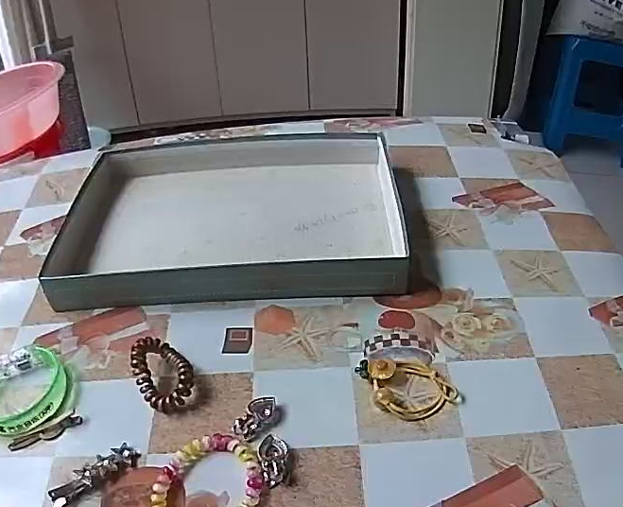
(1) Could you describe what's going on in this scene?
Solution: A shallow, open box with dark sides and a pale inside sits on a table covered with a patterned cloth. Bracelets, bands and small shiny hair accessories are scattered in front of it. Behind the table are plain cupboard-like panels, with a pink basin on the left and a blue stool on the right.
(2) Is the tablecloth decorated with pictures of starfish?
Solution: Yes, there are starfish printed on the tablecloth.
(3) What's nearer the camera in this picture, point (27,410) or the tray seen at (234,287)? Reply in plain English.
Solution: Looking at point (27,410) and the tray seen at (234,287), what sits nearer the lens is point (27,410).
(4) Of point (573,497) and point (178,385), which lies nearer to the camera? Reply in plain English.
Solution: Weighing point (573,497) against point (178,385) for camera distance, the nearer is point (573,497).
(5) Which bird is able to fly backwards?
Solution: Hummingbirds can fly backwards.
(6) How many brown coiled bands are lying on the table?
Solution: Just one.
